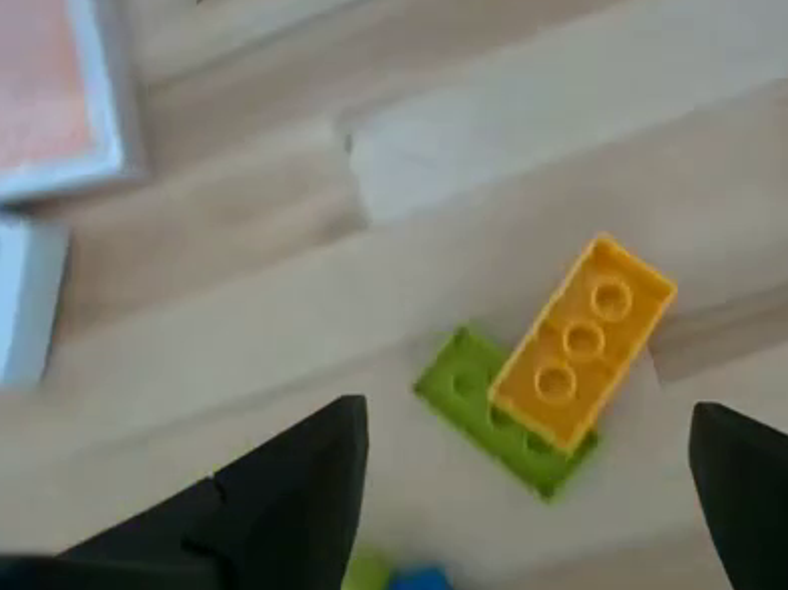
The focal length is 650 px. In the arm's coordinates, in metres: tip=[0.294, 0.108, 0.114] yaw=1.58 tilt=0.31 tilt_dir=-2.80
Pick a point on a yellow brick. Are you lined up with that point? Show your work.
Yellow brick: pixel (584, 342)
Where the gripper would land: (535, 350)
Offset right in the picture ≈ 0.016 m
Offset up in the picture ≈ 0.003 m
Picture right, in the arm's axes = (cos(yaw), sin(yaw)) = (cos(1.58), sin(1.58)) = (-0.009, 1.000)
Picture up, in the arm's axes = (-sin(yaw), cos(yaw)) = (-1.000, -0.009)
Move = offset right × picture right + offset up × picture up = 0.016 × (-0.009, 1.000) + 0.003 × (-1.000, -0.009) = (-0.003, 0.016) m
Target = tip + move = (0.294, 0.108) + (-0.003, 0.016) = (0.291, 0.124) m
Distance to move = √((-0.003)² + 0.016²) = 0.016 m
Lined up (within 0.02 m)? 0.016 < 0.02, so yes
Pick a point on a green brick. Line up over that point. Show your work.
Green brick: pixel (490, 410)
Where the gripper would land: (535, 350)
Offset right in the picture ≈ -0.015 m
Offset up in the picture ≈ -0.023 m
Picture right, in the arm's axes = (cos(yaw), sin(yaw)) = (cos(1.58), sin(1.58)) = (-0.009, 1.000)
Picture up, in the arm's axes = (-sin(yaw), cos(yaw)) = (-1.000, -0.009)
Move = offset right × picture right + offset up × picture up = -0.015 × (-0.009, 1.000) + (-0.023) × (-1.000, -0.009) = (0.023, -0.015) m
Target = tip + move = (0.294, 0.108) + (0.023, -0.015) = (0.317, 0.093) m
Distance to move = √(0.023² + (-0.015)²) = 0.027 m
Lined up to begin with (within 0.02 m)? 0.027 ≥ 0.02, so no
